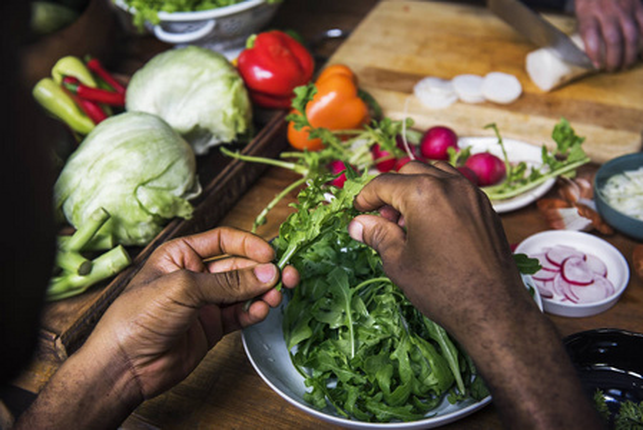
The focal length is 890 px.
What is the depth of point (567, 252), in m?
0.85
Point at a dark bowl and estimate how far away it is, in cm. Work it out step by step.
Position in the image: (609, 364)
Edge pixels: (582, 331), (639, 402)
Apparent span = sqrt((639 - 582)^2 + (402 - 331)^2) = 91 px
Real span ≈ 7.4 cm
Distance from the camera = focal length * real span / apparent span = 890 * 7.4 / 91 = 72.4 cm
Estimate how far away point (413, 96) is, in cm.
109.2
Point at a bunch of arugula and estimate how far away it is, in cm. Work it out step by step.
Position in the image: (361, 321)
Edge pixels: (295, 204), (418, 416)
Apparent span = sqrt((418 - 295)^2 + (416 - 204)^2) = 245 px
Real span ≈ 20.0 cm
Distance from the camera = focal length * real span / apparent span = 890 * 20.0 / 245 = 72.7 cm
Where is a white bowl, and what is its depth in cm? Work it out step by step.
Position in the image: (587, 248)
Edge pixels: (536, 234), (619, 297)
Apparent span = sqrt((619 - 536)^2 + (297 - 234)^2) = 104 px
Real span ≈ 9.9 cm
Distance from the camera = focal length * real span / apparent span = 890 * 9.9 / 104 = 84.7 cm
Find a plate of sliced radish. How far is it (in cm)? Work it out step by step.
Position in the image: (576, 273)
Edge pixels: (519, 245), (622, 293)
Apparent span = sqrt((622 - 519)^2 + (293 - 245)^2) = 114 px
Real span ≈ 10.6 cm
Distance from the camera = focal length * real span / apparent span = 890 * 10.6 / 114 = 82.8 cm
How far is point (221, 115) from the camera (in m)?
0.98
